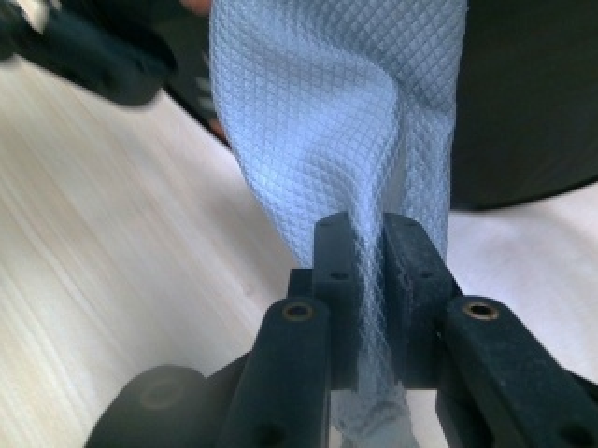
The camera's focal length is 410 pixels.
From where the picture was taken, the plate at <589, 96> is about 119 mm away.
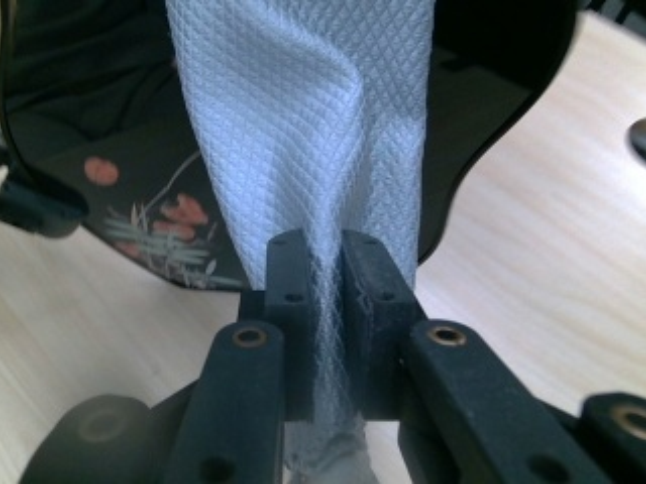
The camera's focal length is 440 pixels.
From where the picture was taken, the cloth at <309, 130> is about 99 mm away.
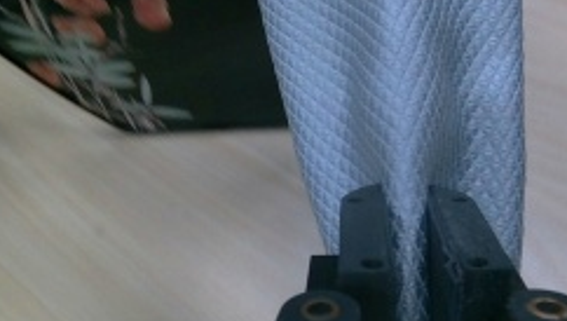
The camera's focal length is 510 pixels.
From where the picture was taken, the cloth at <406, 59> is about 96 mm away.
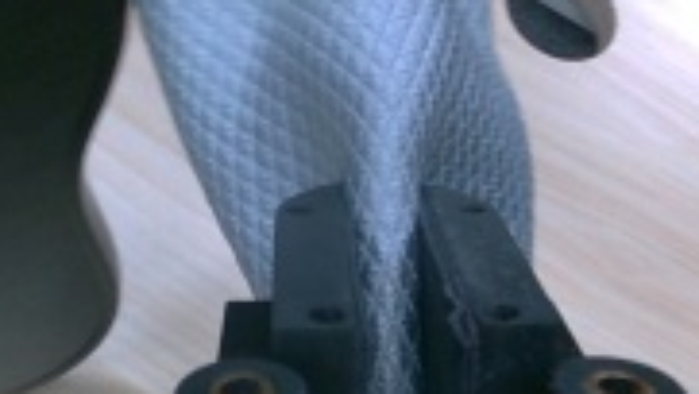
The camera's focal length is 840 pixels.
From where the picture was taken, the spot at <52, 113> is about 145 mm away.
